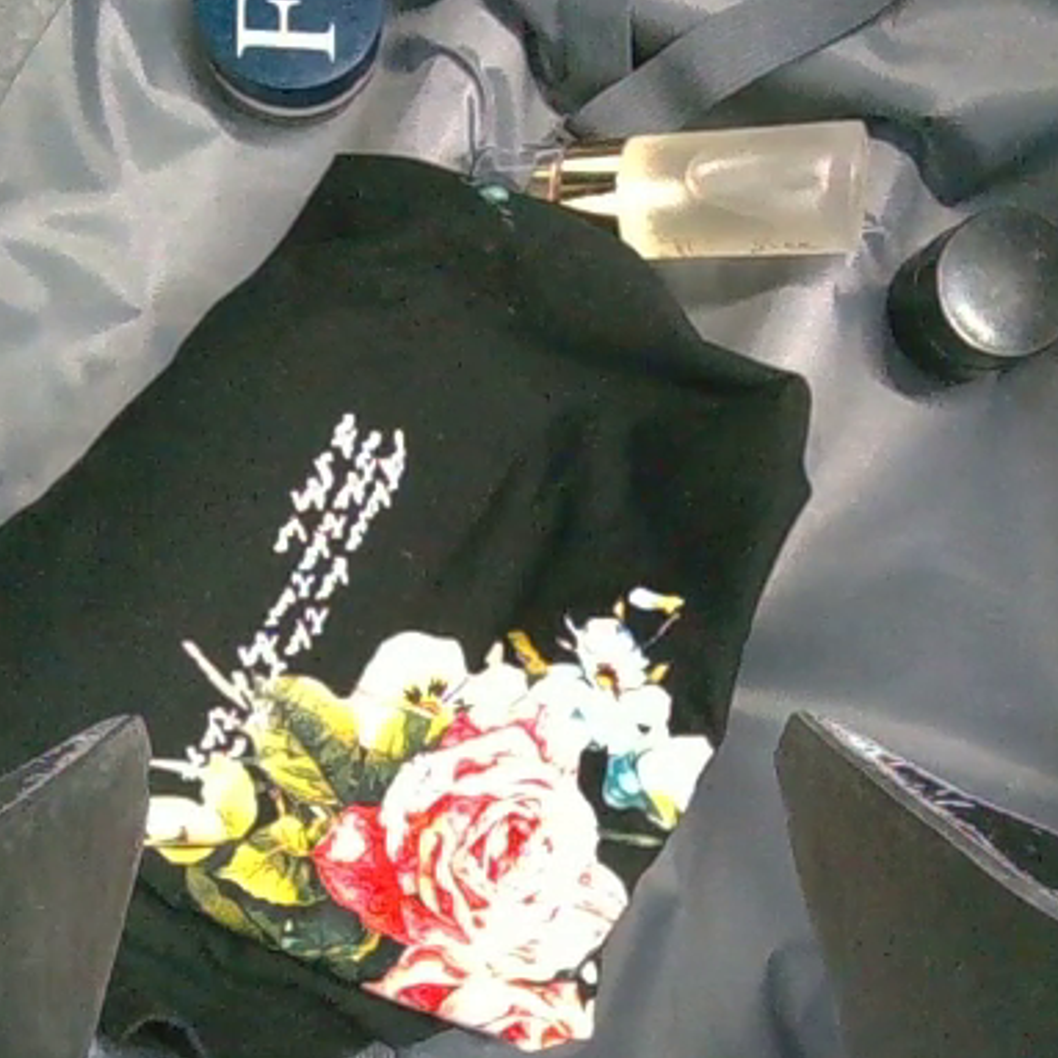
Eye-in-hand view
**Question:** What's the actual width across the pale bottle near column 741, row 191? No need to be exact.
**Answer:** Approximately 4 cm.

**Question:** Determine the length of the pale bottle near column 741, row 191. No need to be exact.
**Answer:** 9 cm end to end.

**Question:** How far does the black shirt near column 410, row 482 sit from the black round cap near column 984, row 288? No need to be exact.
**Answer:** They're about 18 cm apart.

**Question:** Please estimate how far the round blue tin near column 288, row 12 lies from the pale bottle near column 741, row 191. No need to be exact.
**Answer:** Roughly 16 cm in a straight line.

